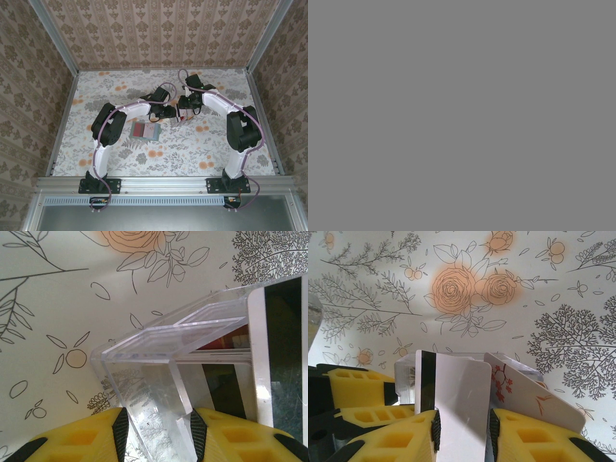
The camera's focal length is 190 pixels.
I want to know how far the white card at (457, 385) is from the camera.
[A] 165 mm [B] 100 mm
[B] 100 mm
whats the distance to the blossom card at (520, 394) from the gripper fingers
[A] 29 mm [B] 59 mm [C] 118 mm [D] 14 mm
[A] 29 mm
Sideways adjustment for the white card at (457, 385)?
4 mm to the left
